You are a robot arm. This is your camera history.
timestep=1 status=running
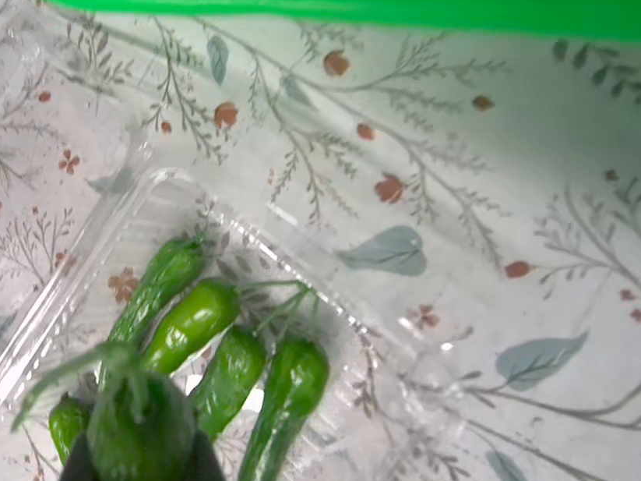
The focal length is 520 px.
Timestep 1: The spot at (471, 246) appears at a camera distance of 0.240 metres.
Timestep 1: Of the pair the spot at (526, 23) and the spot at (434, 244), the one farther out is the spot at (434, 244).
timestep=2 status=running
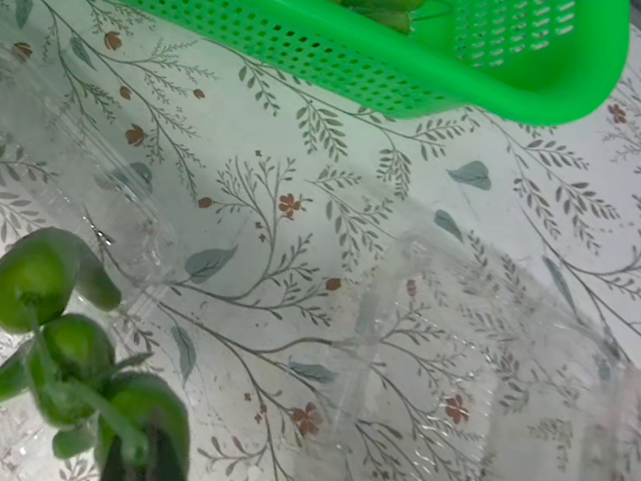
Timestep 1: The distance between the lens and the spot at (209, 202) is 0.247 metres.
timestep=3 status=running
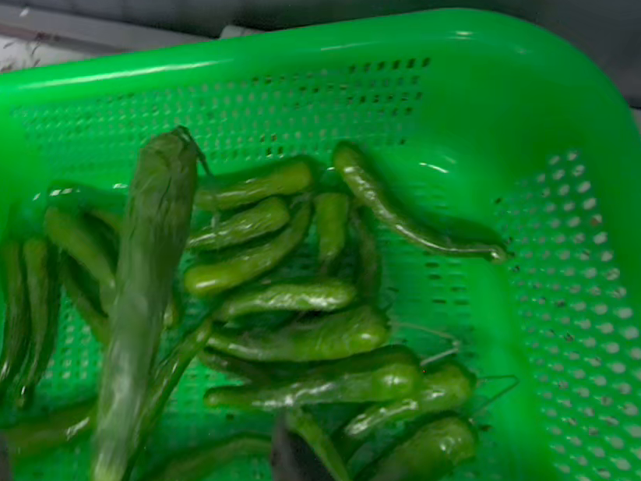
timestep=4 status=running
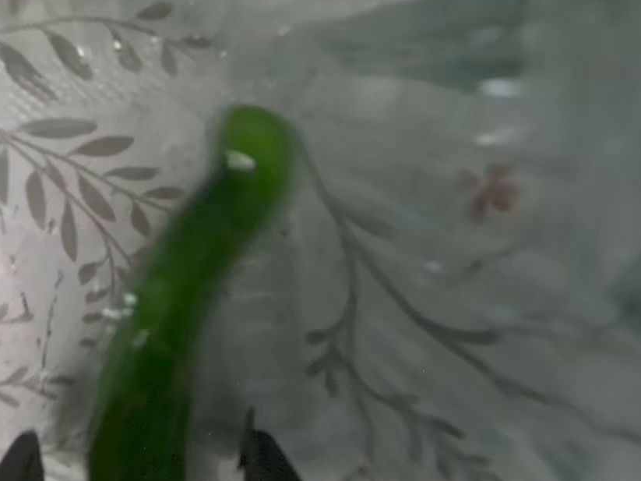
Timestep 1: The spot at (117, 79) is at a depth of 0.248 metres.
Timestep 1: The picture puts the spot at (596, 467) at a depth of 0.239 metres.
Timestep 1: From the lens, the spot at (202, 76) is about 0.245 metres away.
